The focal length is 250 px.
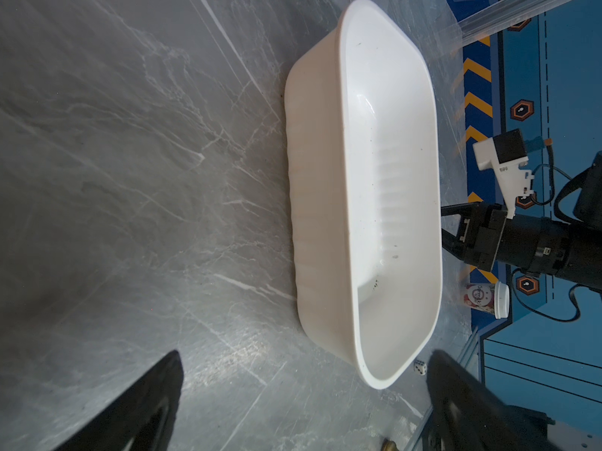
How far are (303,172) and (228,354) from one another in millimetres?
120

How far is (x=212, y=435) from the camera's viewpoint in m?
0.152

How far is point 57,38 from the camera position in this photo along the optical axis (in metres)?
0.106

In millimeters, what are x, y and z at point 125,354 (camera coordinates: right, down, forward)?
(-82, 57, 122)

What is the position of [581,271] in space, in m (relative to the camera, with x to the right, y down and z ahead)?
(0.285, 0.044, 0.247)

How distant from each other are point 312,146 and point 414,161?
14.8 cm

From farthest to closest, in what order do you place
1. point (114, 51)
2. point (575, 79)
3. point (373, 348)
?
point (575, 79)
point (373, 348)
point (114, 51)

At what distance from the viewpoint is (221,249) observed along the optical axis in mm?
155

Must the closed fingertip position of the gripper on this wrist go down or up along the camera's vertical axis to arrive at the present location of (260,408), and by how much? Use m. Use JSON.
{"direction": "down", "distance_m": 0.068}

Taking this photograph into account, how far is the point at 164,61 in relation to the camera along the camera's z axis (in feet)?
0.438

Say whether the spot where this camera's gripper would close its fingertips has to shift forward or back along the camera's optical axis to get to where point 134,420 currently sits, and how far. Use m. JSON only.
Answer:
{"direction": "back", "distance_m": 0.027}

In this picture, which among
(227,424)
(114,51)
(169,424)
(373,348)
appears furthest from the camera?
(373,348)

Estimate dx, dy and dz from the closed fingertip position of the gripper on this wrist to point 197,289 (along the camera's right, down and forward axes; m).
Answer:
(-0.061, -0.016, 0.051)

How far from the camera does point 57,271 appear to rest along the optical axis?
106 mm

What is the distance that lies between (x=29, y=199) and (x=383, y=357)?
0.218m

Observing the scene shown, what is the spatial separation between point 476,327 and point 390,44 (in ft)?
2.307

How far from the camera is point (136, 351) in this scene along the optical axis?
12.5 cm

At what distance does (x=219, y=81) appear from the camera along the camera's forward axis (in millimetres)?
155

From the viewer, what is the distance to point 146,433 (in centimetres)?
7.9

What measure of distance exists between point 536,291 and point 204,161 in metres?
0.766

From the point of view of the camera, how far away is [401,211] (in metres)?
0.275

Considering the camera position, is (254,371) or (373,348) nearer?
(254,371)

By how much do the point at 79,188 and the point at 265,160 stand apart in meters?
0.101

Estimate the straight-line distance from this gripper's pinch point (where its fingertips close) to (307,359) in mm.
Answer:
125

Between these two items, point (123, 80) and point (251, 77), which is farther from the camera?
point (251, 77)

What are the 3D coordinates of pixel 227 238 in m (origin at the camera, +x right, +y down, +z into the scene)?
(-0.045, 0.007, 0.159)
